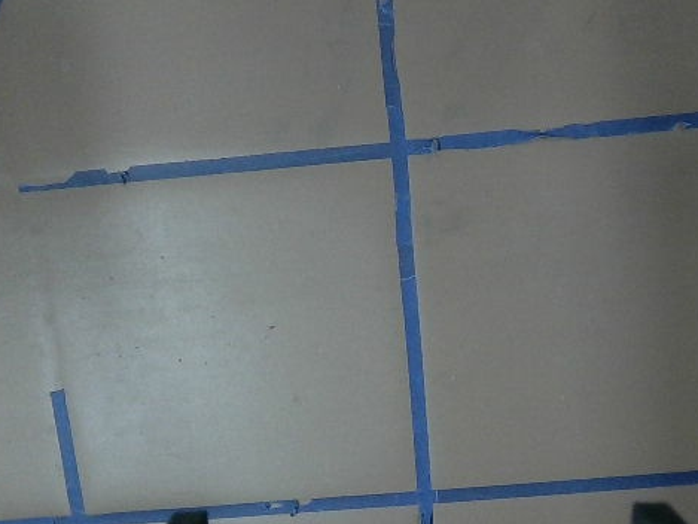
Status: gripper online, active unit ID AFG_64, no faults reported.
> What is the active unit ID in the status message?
AFG_64
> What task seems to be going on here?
Unclear, no task is visible
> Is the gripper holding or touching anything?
No, the gripper doesn't appear to be holding anything.
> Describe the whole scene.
The photo shows a flat, dull grey-brown surface marked with strips of blue tape. The strips run across and up and down, dividing the surface into large sections, and some are torn or wrinkled. Two dark, blurry shapes show at the bottom edge, and there are a few small specks on the surface.
> how far away is the spot at 667,64 from the camera in this shot
(Unit: millimetres) Just the number.
435
